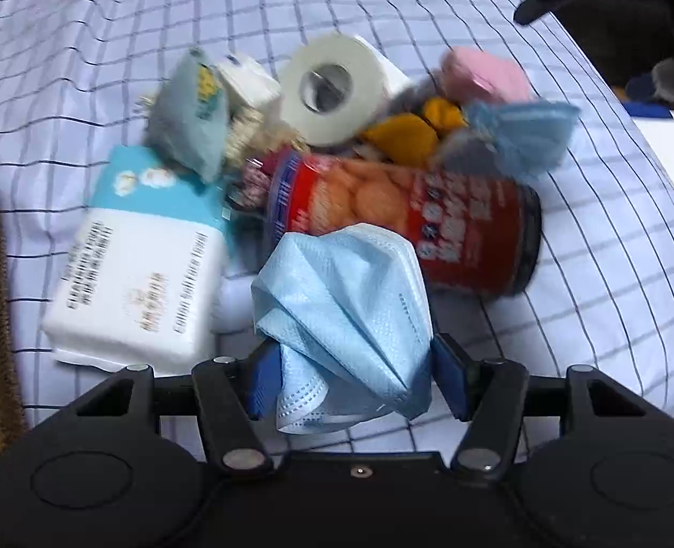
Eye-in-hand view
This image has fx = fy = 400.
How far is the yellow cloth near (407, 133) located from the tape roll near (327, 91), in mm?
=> 80
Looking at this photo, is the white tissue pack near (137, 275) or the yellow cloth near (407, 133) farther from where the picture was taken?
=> yellow cloth
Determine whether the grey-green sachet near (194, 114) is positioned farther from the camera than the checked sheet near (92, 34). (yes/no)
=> no
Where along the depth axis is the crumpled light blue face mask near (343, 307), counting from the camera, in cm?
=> 13.4
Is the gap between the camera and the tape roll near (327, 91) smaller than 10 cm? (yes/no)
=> no
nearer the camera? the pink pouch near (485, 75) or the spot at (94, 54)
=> pink pouch near (485, 75)
